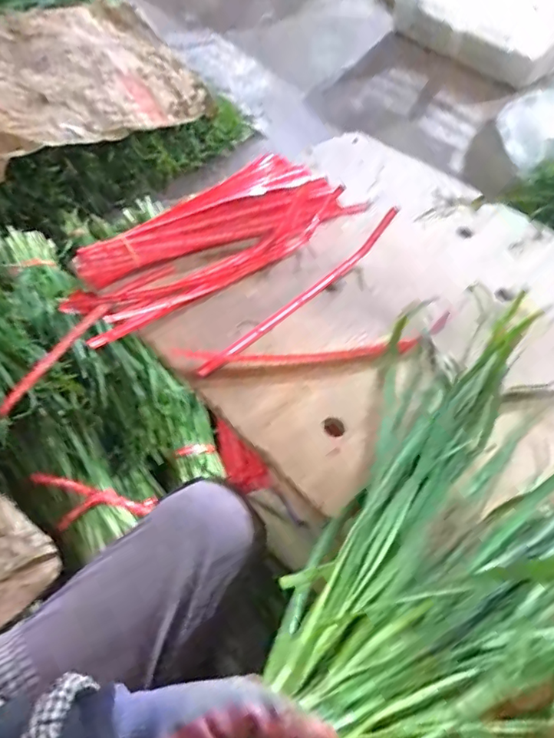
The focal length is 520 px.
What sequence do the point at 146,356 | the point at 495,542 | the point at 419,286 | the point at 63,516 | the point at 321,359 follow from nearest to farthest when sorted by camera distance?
the point at 495,542
the point at 321,359
the point at 419,286
the point at 63,516
the point at 146,356

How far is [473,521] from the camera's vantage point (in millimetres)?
434

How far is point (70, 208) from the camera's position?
1084 mm

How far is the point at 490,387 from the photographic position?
1.497 ft

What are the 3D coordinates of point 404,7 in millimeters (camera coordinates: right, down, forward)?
(446, -1262, 1809)

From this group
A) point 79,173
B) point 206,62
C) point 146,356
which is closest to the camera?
point 146,356

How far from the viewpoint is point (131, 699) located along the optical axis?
0.315 metres

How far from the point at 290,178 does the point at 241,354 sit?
286mm

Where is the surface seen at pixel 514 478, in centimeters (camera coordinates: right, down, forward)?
(21.4, 9.8, 46.6)

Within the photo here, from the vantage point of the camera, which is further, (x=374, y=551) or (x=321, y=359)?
(x=321, y=359)

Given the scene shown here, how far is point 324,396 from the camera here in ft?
1.682

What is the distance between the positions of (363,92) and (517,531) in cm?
151.8

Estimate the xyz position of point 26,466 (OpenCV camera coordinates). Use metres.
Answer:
(-0.331, 0.128, 0.685)

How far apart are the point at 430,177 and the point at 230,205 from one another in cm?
31.0

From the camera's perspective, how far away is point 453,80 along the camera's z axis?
1.789m

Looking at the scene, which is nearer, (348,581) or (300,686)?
(300,686)

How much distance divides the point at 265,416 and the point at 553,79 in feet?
6.045

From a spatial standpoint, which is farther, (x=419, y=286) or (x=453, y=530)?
(x=419, y=286)

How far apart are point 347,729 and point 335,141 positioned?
2.469 ft

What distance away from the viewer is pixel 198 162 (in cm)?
131.7

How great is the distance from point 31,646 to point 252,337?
0.327m

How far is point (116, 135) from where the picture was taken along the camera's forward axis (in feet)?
3.607

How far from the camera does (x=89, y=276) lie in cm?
57.9
